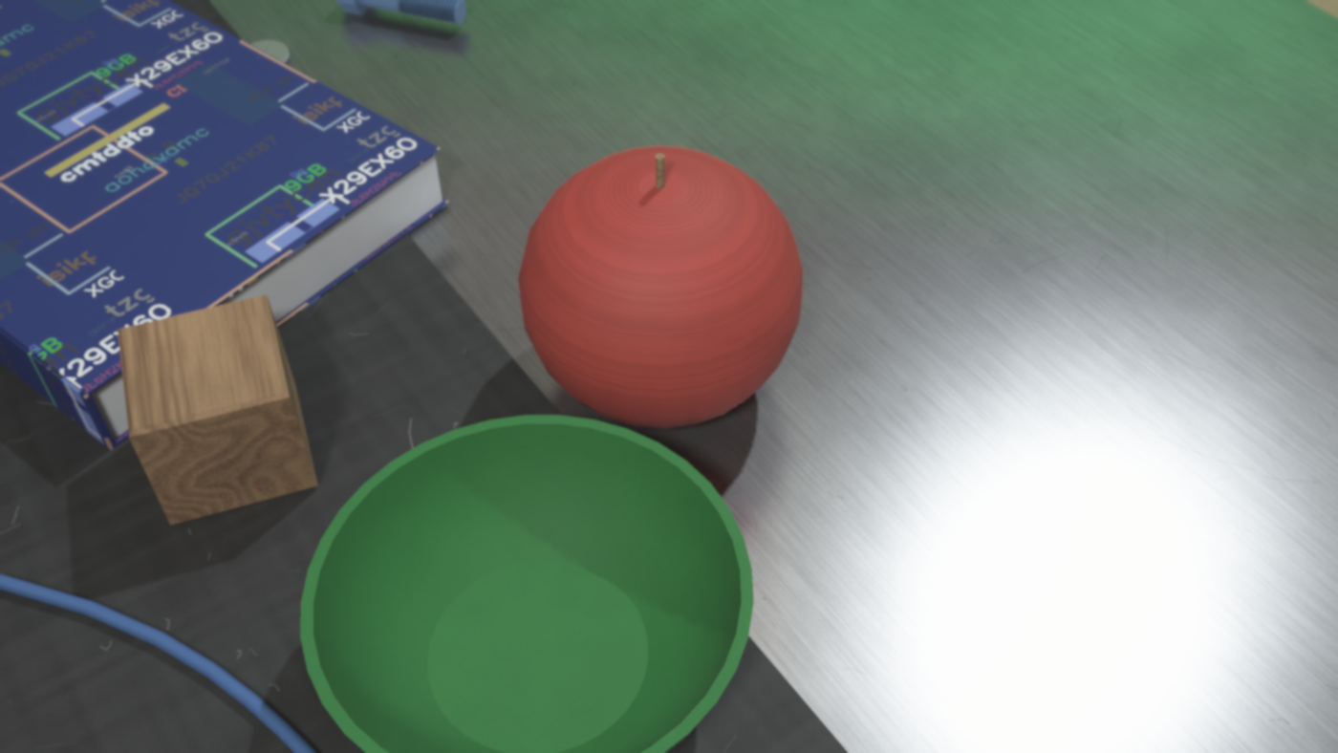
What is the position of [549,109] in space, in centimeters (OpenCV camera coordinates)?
(-4.6, -10.3, 51.4)

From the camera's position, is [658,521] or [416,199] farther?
[416,199]

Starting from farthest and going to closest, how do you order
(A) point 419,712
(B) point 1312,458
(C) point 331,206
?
(C) point 331,206
(B) point 1312,458
(A) point 419,712

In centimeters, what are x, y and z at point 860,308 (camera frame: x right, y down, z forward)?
(6.3, -2.3, 44.1)

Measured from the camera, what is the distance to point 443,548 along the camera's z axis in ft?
1.187

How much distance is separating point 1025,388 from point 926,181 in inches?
4.03

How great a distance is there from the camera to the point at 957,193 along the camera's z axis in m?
0.480

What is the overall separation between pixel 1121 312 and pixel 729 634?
0.645 ft

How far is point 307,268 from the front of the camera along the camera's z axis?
434 mm

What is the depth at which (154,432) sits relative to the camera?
1.156 ft

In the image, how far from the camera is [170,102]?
47.4 centimetres

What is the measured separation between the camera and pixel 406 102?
517mm

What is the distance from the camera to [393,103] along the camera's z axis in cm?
51.6

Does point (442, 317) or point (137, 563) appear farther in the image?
point (442, 317)

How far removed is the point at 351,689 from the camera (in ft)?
1.051

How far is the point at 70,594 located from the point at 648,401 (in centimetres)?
16.5

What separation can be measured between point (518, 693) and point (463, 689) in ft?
0.047
